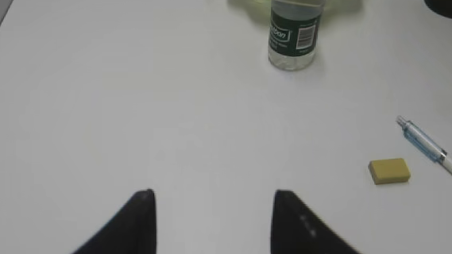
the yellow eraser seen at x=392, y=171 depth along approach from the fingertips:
23.6cm
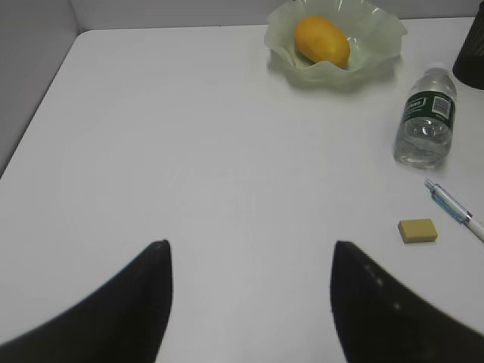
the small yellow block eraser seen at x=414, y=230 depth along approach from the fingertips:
23.6cm
